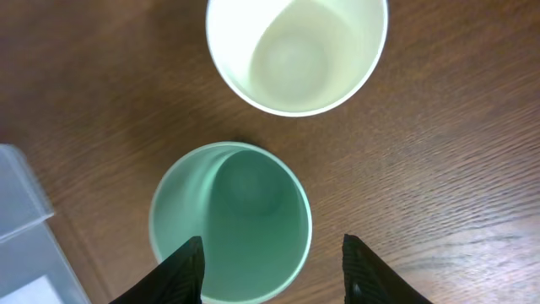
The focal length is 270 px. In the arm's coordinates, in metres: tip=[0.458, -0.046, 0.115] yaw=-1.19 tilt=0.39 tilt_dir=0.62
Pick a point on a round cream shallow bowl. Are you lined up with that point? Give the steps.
Round cream shallow bowl: pixel (295, 63)
Going straight down, the gripper lands at: (282, 190)
Error right in the picture ≈ 0.009 m
Error up in the picture ≈ 0.095 m
Picture right, in the arm's axes = (cos(yaw), sin(yaw)) = (cos(-1.19), sin(-1.19)) = (0.372, -0.928)
Picture up, in the arm's axes = (-sin(yaw), cos(yaw)) = (0.928, 0.372)
Move = error right × picture right + error up × picture up = 0.009 × (0.372, -0.928) + 0.095 × (0.928, 0.372) = (0.092, 0.027) m
New position = tip + move = (0.458, -0.046) + (0.092, 0.027) = (0.550, -0.019) m
Length of the move = √(0.092² + 0.027²) = 0.096 m
Lined up (within 0.02 m)? 0.096 ≥ 0.02, so no
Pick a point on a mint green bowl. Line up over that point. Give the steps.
Mint green bowl: pixel (231, 198)
Going straight down, the gripper lands at: (282, 190)
Error right in the picture ≈ -0.039 m
Error up in the picture ≈ -0.008 m
Picture right, in the arm's axes = (cos(yaw), sin(yaw)) = (cos(-1.19), sin(-1.19)) = (0.372, -0.928)
Picture up, in the arm's axes = (-sin(yaw), cos(yaw)) = (0.928, 0.372)
Move = error right × picture right + error up × picture up = -0.039 × (0.372, -0.928) + (-0.008) × (0.928, 0.372) = (-0.022, 0.033) m
New position = tip + move = (0.458, -0.046) + (-0.022, 0.033) = (0.436, -0.013) m
Length of the move = √((-0.022)² + 0.033²) = 0.040 m
Already lined up (within 0.02 m)? 0.040 ≥ 0.02, so no
